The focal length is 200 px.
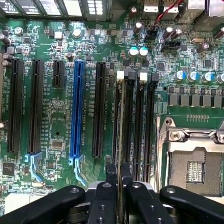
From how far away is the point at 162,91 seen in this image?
19.6 centimetres

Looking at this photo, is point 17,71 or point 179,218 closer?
point 179,218

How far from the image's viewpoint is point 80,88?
0.185m

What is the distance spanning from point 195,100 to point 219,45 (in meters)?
0.061

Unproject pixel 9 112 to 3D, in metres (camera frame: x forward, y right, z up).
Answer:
(0.183, -0.096, 0.000)

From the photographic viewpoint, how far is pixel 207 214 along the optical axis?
0.086m

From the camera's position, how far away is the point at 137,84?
190 mm

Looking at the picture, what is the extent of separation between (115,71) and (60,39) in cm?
6.2

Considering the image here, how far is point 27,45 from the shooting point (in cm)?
19.3

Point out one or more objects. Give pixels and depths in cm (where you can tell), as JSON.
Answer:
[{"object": "ram", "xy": [120, 209]}, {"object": "motherboard", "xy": [56, 136], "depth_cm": 19.3}]

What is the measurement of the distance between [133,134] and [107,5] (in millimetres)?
116

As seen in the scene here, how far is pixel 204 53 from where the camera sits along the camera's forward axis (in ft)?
0.650

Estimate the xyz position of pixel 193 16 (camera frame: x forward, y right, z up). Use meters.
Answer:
(0.185, 0.074, 0.086)

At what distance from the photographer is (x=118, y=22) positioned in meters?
0.197

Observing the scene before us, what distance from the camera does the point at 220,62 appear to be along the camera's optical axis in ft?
0.652

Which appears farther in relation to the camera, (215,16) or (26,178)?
(26,178)

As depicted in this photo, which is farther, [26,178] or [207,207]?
[26,178]

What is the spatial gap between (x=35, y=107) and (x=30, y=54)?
5.5 centimetres
